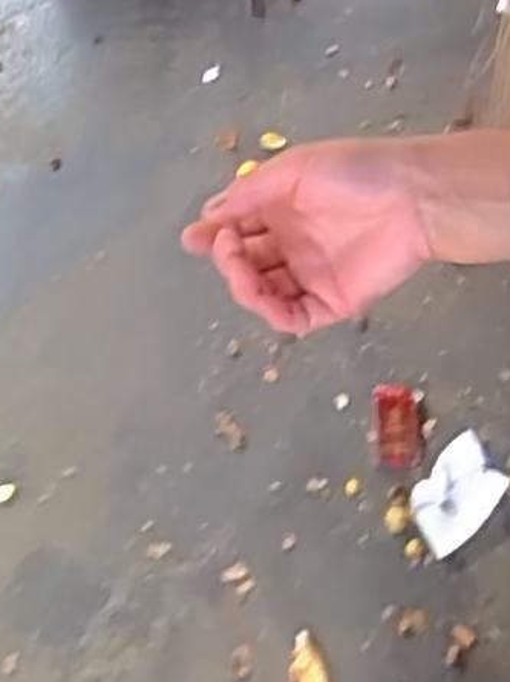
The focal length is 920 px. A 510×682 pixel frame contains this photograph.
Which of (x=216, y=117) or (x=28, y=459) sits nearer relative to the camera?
(x=28, y=459)

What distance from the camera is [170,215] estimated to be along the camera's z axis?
61.22 inches

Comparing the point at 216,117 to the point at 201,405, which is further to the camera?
the point at 216,117

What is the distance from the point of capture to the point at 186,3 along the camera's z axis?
5.441 ft

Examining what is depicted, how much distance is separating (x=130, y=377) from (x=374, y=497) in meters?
0.387

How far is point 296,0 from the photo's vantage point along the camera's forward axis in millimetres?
1631

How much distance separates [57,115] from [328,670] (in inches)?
37.94

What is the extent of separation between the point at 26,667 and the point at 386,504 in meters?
0.486

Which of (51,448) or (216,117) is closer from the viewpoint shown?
(51,448)

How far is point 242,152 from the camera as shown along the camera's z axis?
1.514 m

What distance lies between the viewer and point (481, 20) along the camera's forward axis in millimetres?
1461

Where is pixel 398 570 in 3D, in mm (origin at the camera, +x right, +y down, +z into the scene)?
(192, 290, 1270)

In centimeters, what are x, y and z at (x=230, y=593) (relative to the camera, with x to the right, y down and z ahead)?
(-2.6, 31.2, 127.9)

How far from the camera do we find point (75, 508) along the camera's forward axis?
133.5 centimetres

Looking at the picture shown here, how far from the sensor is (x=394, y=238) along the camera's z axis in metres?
0.415

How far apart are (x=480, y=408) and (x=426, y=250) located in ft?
3.218

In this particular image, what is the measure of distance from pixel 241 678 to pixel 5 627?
30.3 cm

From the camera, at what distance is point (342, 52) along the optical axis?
5.184 feet

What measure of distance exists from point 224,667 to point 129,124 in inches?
33.53

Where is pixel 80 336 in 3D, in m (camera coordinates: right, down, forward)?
(-0.257, -0.016, 1.431)

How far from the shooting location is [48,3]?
167.5 cm
